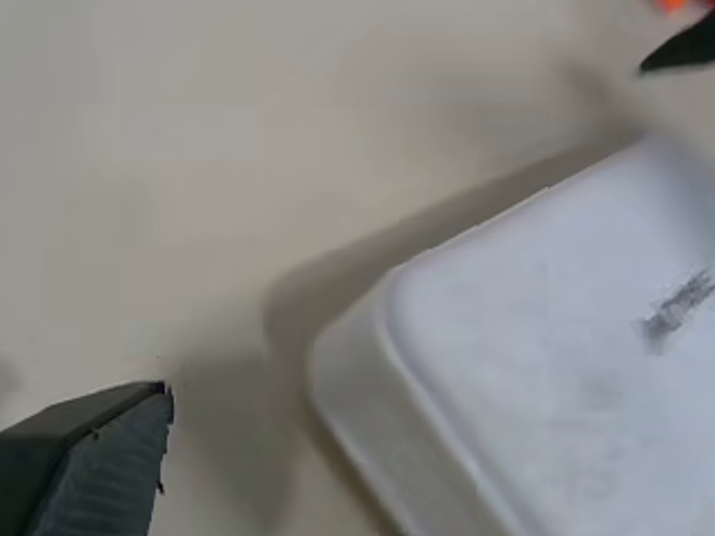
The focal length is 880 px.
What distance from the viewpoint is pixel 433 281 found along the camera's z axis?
16.2 centimetres

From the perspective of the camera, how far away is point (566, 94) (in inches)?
12.15

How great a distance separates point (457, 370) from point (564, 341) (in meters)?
0.033

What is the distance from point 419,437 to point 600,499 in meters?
0.036

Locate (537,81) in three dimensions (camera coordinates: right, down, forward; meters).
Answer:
(0.061, -0.063, 0.303)

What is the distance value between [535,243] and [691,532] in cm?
6.8

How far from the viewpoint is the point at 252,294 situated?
0.612ft

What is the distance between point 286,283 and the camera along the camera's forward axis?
0.192m

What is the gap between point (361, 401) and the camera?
158mm

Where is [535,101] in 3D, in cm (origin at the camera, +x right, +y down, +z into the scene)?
(5.9, -5.5, 29.5)

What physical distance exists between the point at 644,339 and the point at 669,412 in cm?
1.9

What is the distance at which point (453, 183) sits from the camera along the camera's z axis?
246 millimetres

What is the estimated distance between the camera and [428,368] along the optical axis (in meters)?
0.151

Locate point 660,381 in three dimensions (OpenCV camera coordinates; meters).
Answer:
(0.066, 0.025, 0.188)

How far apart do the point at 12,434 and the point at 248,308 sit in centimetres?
10.7

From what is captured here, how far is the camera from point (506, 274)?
0.576 ft

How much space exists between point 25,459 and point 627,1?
1.166 ft

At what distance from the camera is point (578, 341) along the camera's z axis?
178mm
